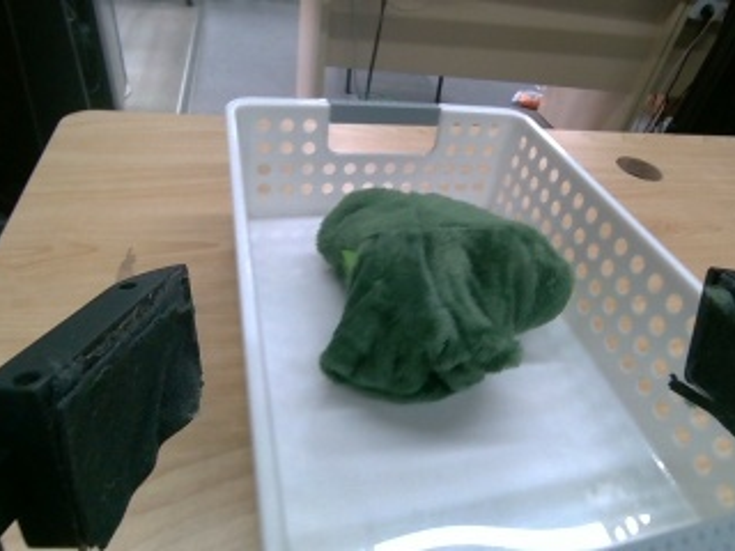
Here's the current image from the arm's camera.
The camera is separated from the green cloth @ 444,295 by 23 cm.
In terms of distance to the camera, between the surface at 701,148 and the basket @ 614,276 the larger belongs to the surface at 701,148.
Taking depth into account, the basket @ 614,276 and the green cloth @ 444,295 are 12 cm apart.
